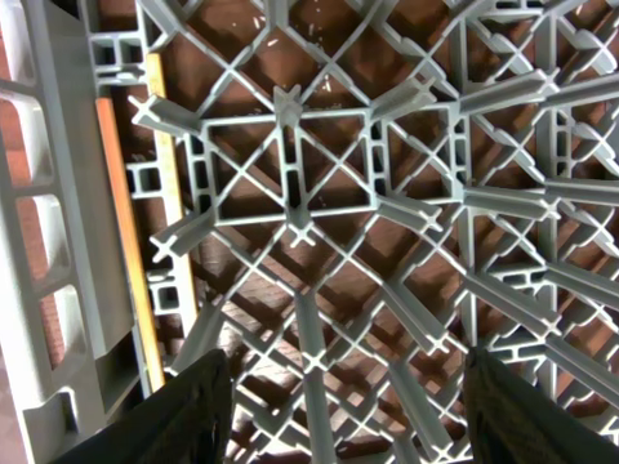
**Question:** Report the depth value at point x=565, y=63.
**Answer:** 24.1 centimetres

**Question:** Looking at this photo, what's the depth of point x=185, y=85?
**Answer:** 23.6 centimetres

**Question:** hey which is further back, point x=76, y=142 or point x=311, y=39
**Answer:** point x=311, y=39

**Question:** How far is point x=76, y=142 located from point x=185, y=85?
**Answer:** 6.5 centimetres

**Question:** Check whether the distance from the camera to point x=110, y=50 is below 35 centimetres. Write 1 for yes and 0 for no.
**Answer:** 1

